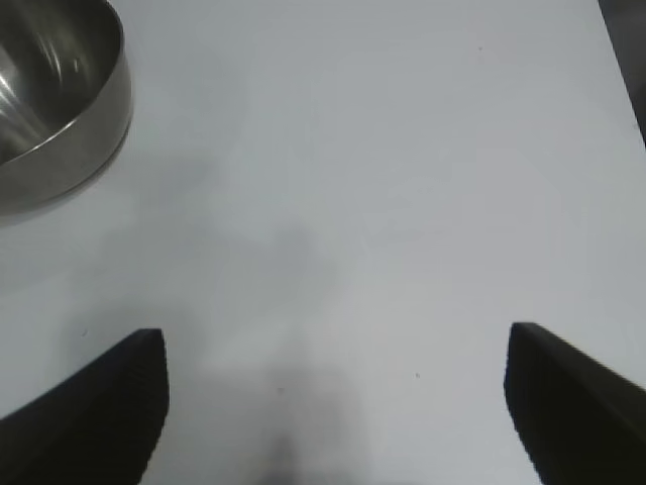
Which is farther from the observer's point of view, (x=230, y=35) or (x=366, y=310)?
(x=230, y=35)

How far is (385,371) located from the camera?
1.032 feet

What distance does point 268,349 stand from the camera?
0.32 metres

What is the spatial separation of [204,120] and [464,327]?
10.26 inches

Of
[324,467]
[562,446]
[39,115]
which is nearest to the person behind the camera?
[562,446]

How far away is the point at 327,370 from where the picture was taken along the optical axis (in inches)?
12.40

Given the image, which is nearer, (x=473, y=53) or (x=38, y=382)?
(x=38, y=382)

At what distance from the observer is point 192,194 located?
38.6cm

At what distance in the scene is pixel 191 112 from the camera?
432 millimetres

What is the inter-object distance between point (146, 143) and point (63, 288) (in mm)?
131

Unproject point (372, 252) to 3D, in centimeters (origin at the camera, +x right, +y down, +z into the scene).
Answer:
(3.2, 1.4, 35.9)

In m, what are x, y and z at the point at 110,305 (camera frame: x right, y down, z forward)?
(-0.140, 0.048, 0.338)

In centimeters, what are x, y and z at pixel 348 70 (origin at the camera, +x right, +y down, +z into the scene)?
(2.0, -14.3, 46.1)

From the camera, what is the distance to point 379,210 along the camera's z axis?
37.7cm

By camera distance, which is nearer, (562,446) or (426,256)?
(562,446)

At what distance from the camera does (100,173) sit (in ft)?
1.31

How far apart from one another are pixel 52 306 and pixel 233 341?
0.397ft

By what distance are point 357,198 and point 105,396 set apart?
0.30 metres

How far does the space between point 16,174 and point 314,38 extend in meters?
0.28

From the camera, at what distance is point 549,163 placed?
40.0 cm

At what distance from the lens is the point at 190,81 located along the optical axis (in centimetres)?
45.2

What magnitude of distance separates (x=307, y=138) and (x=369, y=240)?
4.22 inches

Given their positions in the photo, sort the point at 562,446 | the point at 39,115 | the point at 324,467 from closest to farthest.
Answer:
the point at 562,446, the point at 324,467, the point at 39,115
